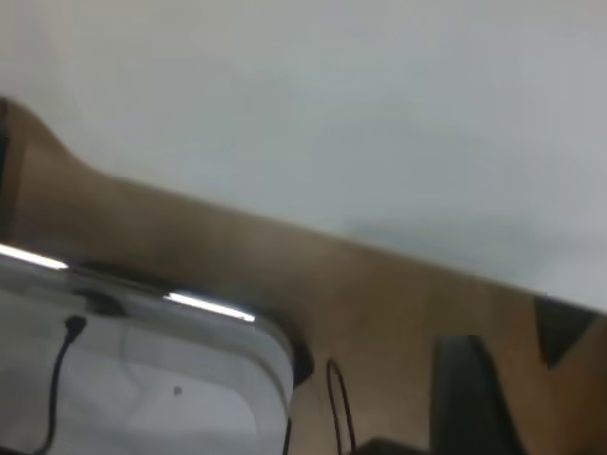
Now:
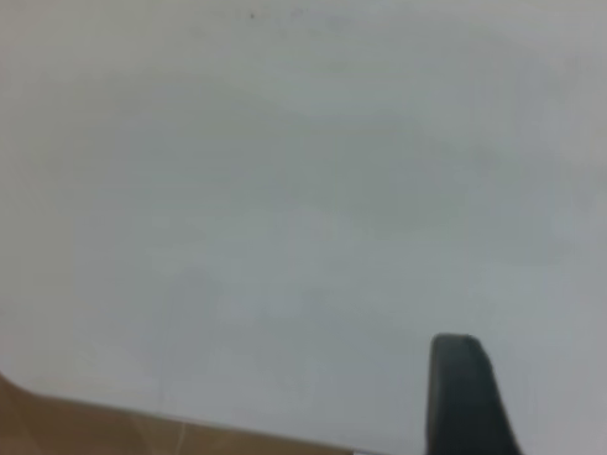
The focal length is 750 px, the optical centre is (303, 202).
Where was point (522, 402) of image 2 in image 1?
[605, 237]
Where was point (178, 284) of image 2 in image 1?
[256, 82]
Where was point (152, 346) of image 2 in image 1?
[227, 145]
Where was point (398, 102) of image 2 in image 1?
out of view
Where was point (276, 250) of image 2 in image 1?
[363, 52]
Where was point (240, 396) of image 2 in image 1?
[313, 203]
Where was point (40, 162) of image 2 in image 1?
out of view
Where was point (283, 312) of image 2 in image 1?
[365, 122]
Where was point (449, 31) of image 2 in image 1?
out of view
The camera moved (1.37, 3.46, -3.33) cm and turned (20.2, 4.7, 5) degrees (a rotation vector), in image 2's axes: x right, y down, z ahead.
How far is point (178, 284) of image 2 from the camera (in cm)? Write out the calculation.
Match in image 1: (256, 82)
Lens distortion: small
Without the rotation = (256, 82) rotated by (-20.2, -4.7, -5) degrees = (194, 357)
Disparity in y = 357 - 284 = 73 px
Pixels from centre = 357 - 202 = 155 px
Depth = (focal length * move down - pixels from centre * move ahead) / disparity = (750 * 3.46 - 155 * (-3.33)) / 73 = (2595 - (-516.15)) / 73 = 3111.15 / 73 = 42.6 cm
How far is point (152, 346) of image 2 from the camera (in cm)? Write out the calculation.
Match in image 1: (227, 145)
Lens distortion: small
Without the rotation = (227, 145) rotated by (-20.2, -4.7, -5) degrees = (167, 426)
Disparity in y = 426 - 346 = 80 px
Pixels from centre = 426 - 202 = 224 px
Depth = (focal length * move down - pixels from centre * move ahead) / disparity = (750 * 3.46 - 224 * (-3.33)) / 80 = (2595 - (-745.92)) / 80 = 3340.92 / 80 = 41.8 cm
